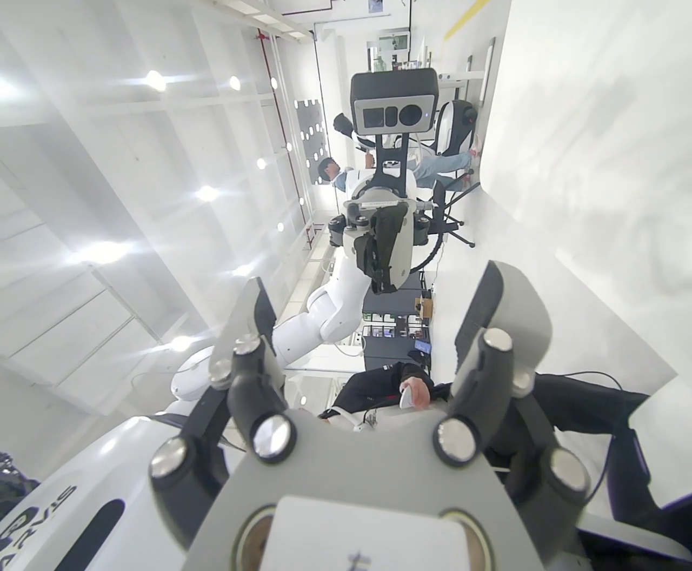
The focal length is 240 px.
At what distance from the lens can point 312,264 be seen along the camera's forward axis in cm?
665.3

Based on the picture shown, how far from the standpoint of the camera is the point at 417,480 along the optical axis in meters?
0.052

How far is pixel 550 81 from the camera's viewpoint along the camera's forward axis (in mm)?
256

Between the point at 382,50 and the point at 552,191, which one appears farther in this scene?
the point at 382,50

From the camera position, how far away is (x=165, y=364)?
372.7 cm

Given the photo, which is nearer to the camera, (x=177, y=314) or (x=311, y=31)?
(x=177, y=314)

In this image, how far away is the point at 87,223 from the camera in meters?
3.086

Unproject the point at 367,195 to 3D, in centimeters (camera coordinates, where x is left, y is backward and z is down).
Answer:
(0.0, -24.1, -7.1)

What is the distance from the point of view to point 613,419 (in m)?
0.543

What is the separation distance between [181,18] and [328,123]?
9.763 ft

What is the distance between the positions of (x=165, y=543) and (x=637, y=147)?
21.91 inches

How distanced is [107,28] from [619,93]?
5.353 metres

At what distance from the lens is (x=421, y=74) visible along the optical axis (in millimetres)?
180

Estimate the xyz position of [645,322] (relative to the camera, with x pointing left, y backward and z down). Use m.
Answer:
(-0.182, -0.157, 0.036)

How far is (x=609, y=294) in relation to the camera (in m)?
0.184

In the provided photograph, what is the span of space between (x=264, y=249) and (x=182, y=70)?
318.4 cm

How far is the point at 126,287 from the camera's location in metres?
3.450

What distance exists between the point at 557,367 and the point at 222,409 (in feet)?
5.207

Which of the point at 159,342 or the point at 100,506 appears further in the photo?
the point at 159,342

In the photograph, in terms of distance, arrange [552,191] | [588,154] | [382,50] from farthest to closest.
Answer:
[382,50], [552,191], [588,154]

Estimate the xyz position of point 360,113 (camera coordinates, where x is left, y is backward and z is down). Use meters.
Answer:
(0.005, -0.189, -0.121)

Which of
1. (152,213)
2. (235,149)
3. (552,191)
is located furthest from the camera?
(235,149)

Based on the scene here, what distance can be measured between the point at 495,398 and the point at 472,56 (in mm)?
3379
